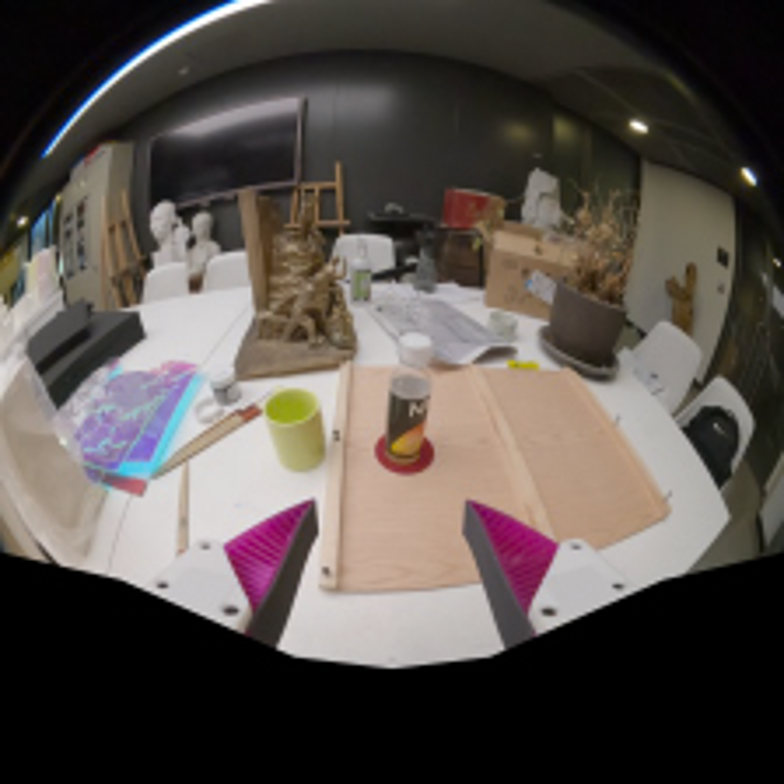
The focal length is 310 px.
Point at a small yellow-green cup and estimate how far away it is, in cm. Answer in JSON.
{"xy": [299, 442], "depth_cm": 38.6}
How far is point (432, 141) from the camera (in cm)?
187.0
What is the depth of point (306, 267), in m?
0.68
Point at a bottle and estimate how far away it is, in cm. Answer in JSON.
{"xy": [411, 386], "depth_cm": 37.2}
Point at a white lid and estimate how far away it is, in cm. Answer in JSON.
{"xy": [414, 348], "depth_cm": 35.1}
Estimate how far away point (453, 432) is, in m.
0.51
